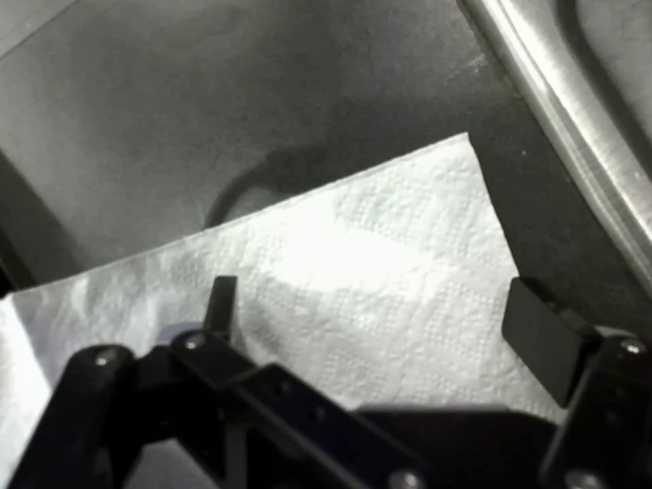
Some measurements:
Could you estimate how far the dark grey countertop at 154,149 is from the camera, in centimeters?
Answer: Estimated at 17 centimeters.
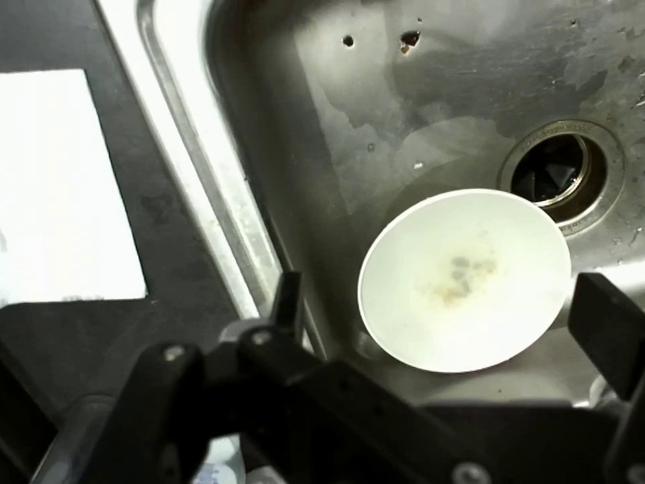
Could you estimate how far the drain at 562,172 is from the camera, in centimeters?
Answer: Estimated at 48 centimeters.
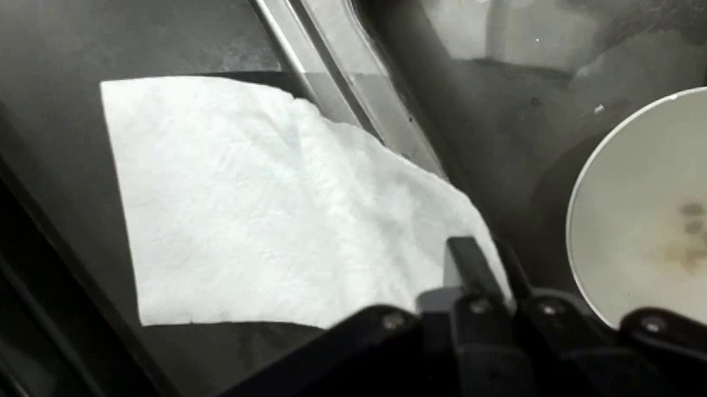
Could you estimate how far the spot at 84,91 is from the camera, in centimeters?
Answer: Estimated at 36 centimeters.
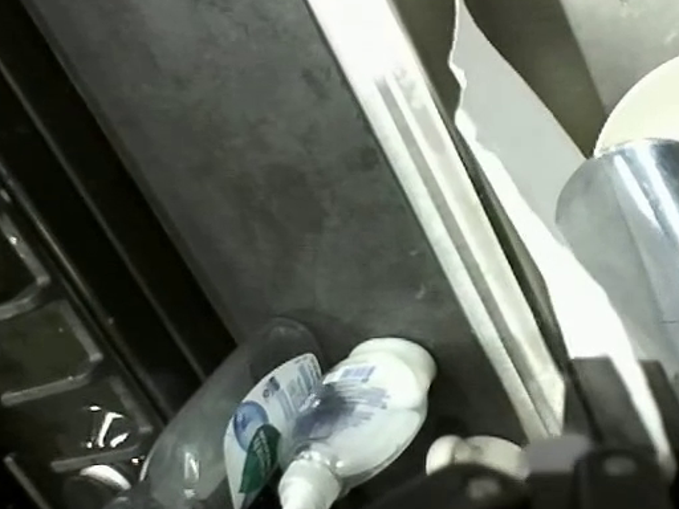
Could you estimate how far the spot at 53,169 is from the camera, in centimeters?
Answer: Estimated at 62 centimeters.
